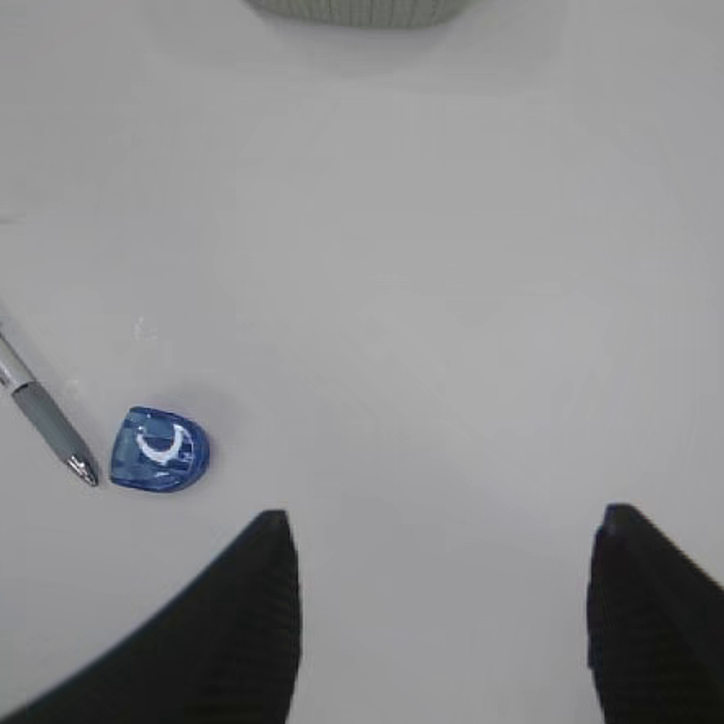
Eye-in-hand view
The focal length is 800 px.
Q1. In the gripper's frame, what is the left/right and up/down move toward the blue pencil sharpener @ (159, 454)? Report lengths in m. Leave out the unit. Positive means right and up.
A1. [-0.122, -0.113]

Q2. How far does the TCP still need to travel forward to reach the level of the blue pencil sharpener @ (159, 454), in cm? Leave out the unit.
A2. 21.4

